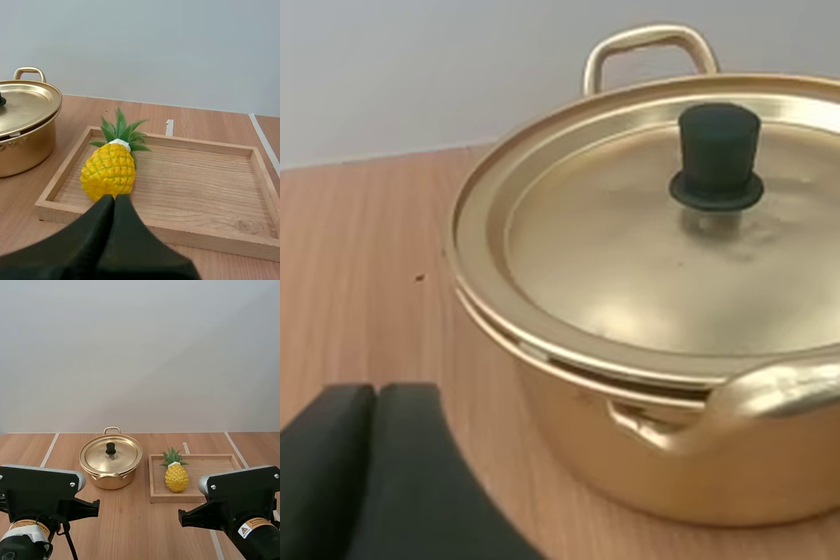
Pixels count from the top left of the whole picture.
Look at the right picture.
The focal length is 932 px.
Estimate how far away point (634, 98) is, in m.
0.345
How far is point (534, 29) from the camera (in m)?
0.462
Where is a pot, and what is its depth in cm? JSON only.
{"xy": [762, 459], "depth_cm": 23.4}
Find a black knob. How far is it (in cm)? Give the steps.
Location: (720, 156)
Edges: (716, 103), (716, 211)
Size in pixels = 211 - 103 = 108 px
Actual size ~ 3.3 cm
Depth = focal length * actual size / size in pixels = 932 * 3.3 / 108 = 28.5 cm
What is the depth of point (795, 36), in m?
0.466
